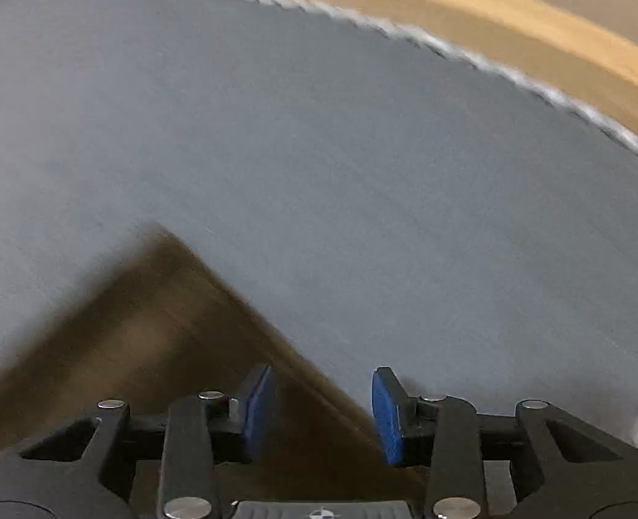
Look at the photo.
### Which is farther from the spot the photo was taken from, the point at (293,450) or the point at (135,340)?
The point at (135,340)

### Which one's further back, the point at (233,301) or the point at (121,236)?
The point at (121,236)

### how far the point at (24,328) from the point at (135,340)
(Unit: centimeters) Roughly is fine. Write numbers in words.
Eight centimetres

### I'm trying to figure out if the point at (116,80) or the point at (24,328) is closer to the camera. Which?
The point at (24,328)

### What is the distance between the camera and the point at (163,284) (centimeters)? Roughly is fine. Write numbers in words.
Twenty-two centimetres

### How much distance lies between the point at (116,80) and the point at (293,450), point to point (centimeters)? Roughly is fine. Write numbers in words.
Thirty-four centimetres

